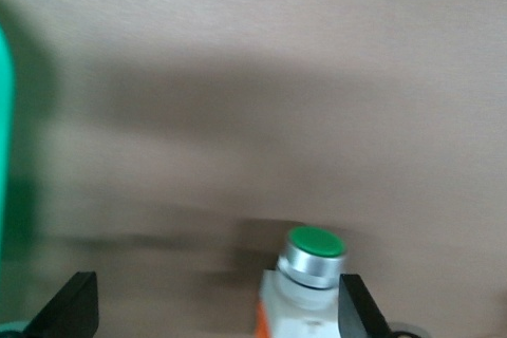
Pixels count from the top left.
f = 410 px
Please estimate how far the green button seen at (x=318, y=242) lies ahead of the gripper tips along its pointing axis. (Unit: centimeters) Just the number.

2.0

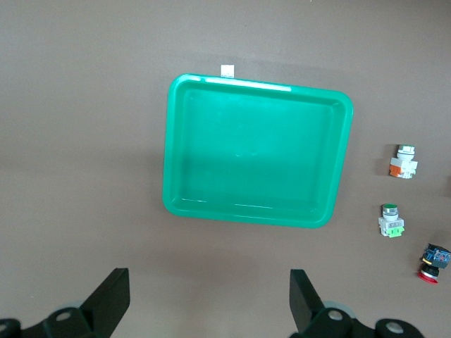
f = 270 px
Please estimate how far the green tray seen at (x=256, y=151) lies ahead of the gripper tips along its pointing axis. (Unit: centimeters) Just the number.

37.4

